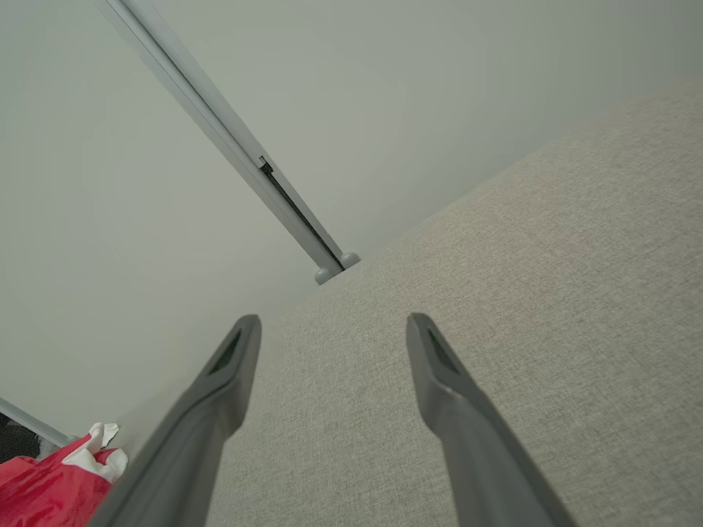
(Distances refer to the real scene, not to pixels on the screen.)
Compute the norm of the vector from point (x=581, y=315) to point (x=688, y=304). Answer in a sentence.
My estimate is 48 millimeters.
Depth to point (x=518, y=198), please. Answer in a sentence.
Point (x=518, y=198) sits about 353 millimeters away.
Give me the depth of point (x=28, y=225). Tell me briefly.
Looks like 700 millimeters.
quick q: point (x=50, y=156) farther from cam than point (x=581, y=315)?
yes
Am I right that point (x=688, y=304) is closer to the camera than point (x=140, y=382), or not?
yes
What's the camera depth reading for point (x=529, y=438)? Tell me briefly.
178 millimeters, roughly.
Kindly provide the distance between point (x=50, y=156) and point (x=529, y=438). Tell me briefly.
Best guess: 856 millimeters.
